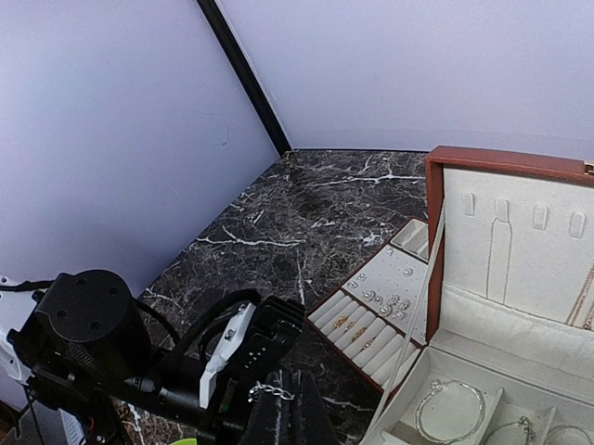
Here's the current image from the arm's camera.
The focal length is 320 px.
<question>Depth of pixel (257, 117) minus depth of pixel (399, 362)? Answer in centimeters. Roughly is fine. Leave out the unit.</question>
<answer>57</answer>
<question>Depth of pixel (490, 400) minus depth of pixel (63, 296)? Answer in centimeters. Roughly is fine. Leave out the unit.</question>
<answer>6</answer>
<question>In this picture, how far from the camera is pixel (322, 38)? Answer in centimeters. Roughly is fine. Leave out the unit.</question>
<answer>58</answer>
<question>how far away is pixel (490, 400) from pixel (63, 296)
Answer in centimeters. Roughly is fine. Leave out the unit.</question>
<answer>36</answer>
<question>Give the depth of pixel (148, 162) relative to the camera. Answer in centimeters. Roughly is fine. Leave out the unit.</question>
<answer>65</answer>
